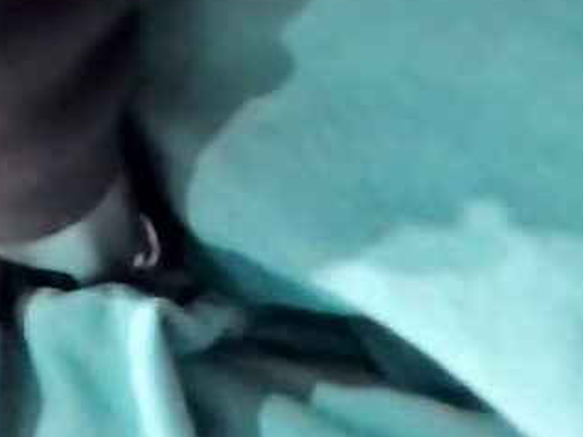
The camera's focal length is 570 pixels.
Could you estimate how far the spot at (541,397) is from the camera?
Somewhere near 7.1 centimeters.
how far away is the spot at (414,56) from the camera in this shot
Around 7.7 centimeters.
Tell me the distance from the camera to the spot at (560,261).
The spot at (560,261) sits about 7.3 centimeters away.
The spot at (300,103) is how far from the camera?
Around 8.1 centimeters.
